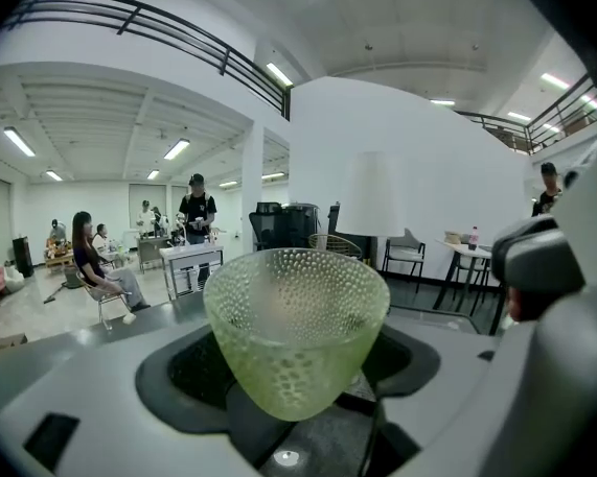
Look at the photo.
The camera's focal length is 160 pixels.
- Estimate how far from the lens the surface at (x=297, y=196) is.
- ~296.5 cm.
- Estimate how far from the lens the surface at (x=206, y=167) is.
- ~443.9 cm.
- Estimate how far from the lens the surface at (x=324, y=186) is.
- ~269.8 cm.
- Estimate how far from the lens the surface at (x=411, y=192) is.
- ~207.8 cm.
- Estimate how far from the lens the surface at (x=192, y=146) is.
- ~296.5 cm.
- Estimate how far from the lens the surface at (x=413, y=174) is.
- ~202.8 cm.
